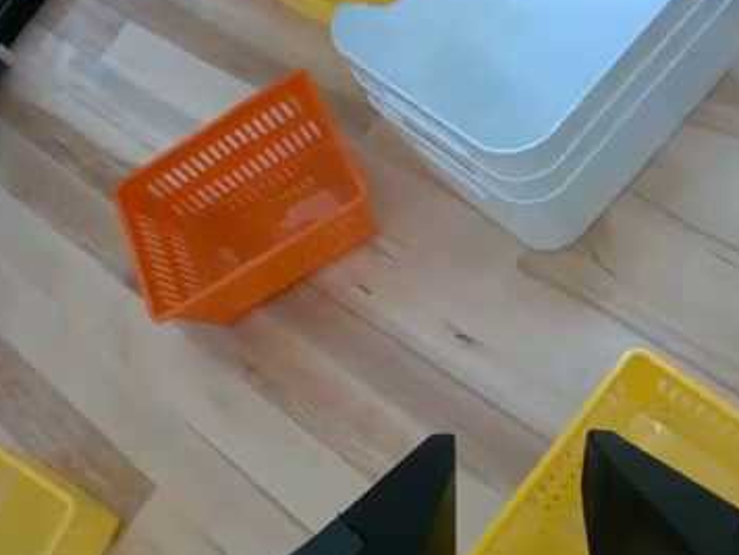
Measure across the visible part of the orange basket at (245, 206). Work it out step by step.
Actual size ≈ 10.9 cm
Edge pixels: (195, 136), (286, 288)
Size in the image = √((286 - 195)² + (288 - 136)²) = 177 px
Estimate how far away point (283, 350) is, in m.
0.447
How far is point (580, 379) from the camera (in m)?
0.387
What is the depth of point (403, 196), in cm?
45.5
